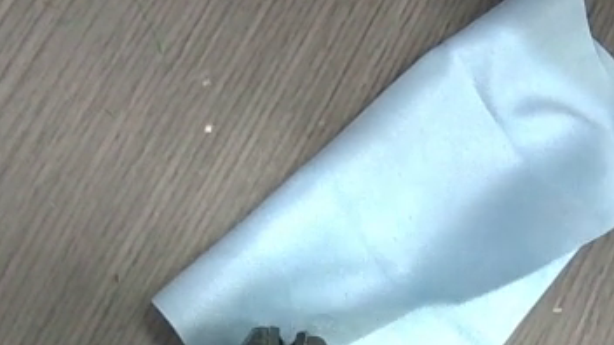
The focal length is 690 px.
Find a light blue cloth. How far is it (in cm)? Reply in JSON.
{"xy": [410, 246], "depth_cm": 17.2}
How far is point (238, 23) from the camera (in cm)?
17.3
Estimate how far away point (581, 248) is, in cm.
18.5
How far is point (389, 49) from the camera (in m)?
0.181
